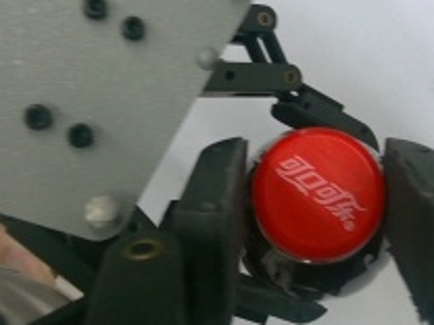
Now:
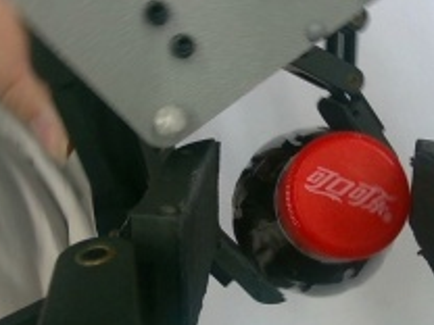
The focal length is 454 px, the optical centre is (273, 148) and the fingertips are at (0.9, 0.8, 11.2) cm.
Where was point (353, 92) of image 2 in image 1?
[297, 87]
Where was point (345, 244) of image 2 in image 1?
[328, 244]
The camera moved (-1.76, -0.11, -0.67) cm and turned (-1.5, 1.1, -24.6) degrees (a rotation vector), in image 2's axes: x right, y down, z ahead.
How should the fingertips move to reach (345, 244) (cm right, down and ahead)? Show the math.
Same point in image 1: (328, 244)
Lens distortion: small
With the camera's turn undone = (328, 244) rotated by (1.5, -1.1, 24.6) degrees = (277, 244)
Parallax in x = 277 - 345 = -68 px
Pixels from centre = 277 - 273 = 4 px
Depth = (focal length × move right - pixels from centre × move ahead) / parallax = (454 × (-1.76) - 4 × (-0.67)) / (-68) = (-799.04 - (-2.68)) / (-68) = -796.36 / (-68) = 11.7 cm
Right of the camera = (x - centre x) × depth / focal length = (345 - 273) × 11.7 / 454 = 1.9 cm
Down from the camera = (y - centre y) × depth / focal length = (244 - 148) × 11.7 / 454 = 2.5 cm
From the fingertips = (right, down, depth) - fingertips = (1.9, 2.5, 11.7) - (0.9, 0.8, 11.2) = (1.0, 1.7, 0.5) cm
Is that point where the fingertips would close? maybe
